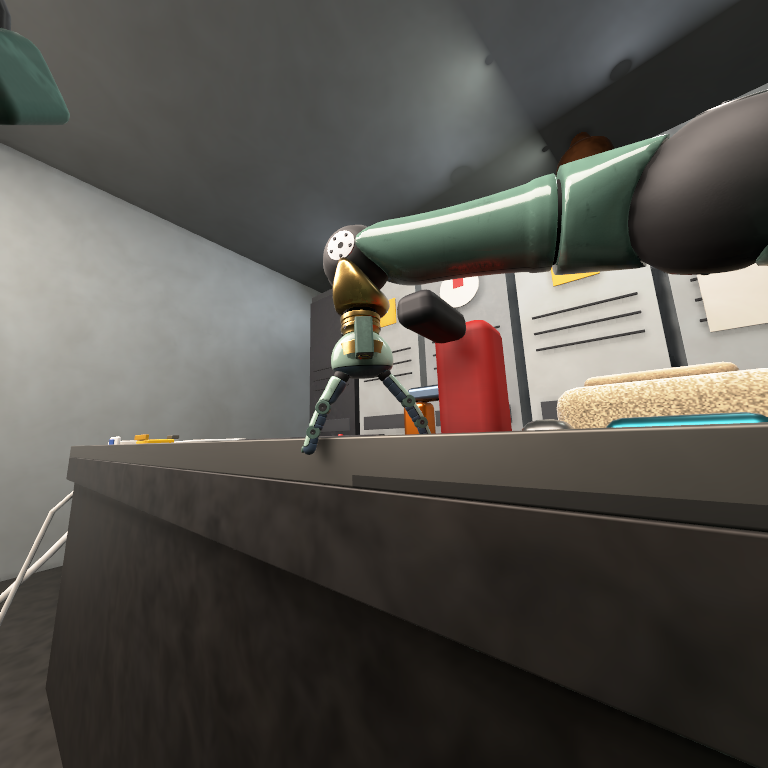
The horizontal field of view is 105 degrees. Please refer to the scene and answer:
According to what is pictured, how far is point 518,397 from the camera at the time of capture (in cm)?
158.8

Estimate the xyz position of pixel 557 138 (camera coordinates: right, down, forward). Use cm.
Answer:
(122.8, -173.7, 205.6)

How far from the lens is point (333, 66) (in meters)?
1.611

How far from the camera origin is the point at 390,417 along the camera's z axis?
2.078 meters

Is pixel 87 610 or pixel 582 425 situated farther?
pixel 87 610

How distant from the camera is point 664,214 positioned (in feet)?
0.520

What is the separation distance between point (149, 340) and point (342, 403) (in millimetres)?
1728

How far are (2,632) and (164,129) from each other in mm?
2822

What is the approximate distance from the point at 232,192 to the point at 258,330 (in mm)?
1325

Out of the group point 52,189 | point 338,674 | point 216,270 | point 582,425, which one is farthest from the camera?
point 216,270

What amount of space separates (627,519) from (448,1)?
7.446 ft

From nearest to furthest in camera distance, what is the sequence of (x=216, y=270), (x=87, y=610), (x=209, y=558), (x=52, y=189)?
(x=209, y=558) < (x=87, y=610) < (x=52, y=189) < (x=216, y=270)

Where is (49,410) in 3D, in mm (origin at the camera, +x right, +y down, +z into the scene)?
(-2264, 179, 1967)

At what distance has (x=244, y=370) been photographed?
3.090 m

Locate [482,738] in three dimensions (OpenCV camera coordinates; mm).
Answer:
(58, 210, 172)

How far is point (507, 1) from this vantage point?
1.390m

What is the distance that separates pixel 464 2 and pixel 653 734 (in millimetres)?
2361

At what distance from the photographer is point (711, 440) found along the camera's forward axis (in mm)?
117

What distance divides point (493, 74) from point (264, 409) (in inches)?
127.23

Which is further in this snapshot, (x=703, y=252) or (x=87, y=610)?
(x=87, y=610)

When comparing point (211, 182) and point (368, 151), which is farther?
point (211, 182)

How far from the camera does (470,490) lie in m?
0.173

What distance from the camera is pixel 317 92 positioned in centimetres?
173.0
